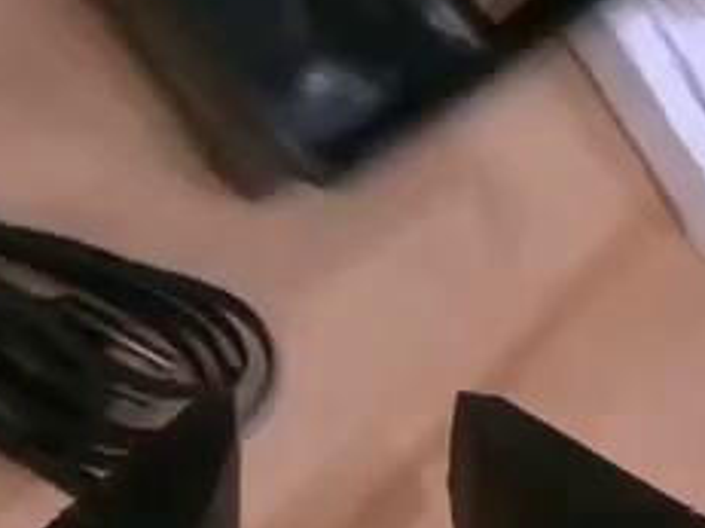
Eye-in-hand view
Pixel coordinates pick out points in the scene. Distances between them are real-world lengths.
<question>How far is the point at column 4, row 13 from the point at column 154, row 325?</question>
<answer>About 8 cm, straight-line.</answer>
<question>how far away is the point at column 218, row 19 from the camera in this shot</question>
<answer>The camera is 23 cm from the point at column 218, row 19.</answer>
<question>If I'm looking through this camera, how far away is the point at column 4, row 13?</question>
<answer>I'd estimate 21 cm.</answer>
<question>Estimate how far from the lens the point at column 19, row 93 is.</question>
<answer>It's 21 cm away.</answer>
<question>Measure how far the point at column 224, row 123 and the point at column 19, row 93 are from each other.</question>
<answer>approx 5 cm</answer>
<question>What's the z-distance of the point at column 154, row 325 from the camera?</question>
<answer>19 cm.</answer>
<question>Would you say the point at column 224, row 123 lies more than 40 cm from where the camera is?</question>
<answer>no</answer>
<question>What depth would a depth sensor at the camera report for the point at column 367, row 178?</question>
<answer>It's roughly 24 cm from the lens.</answer>
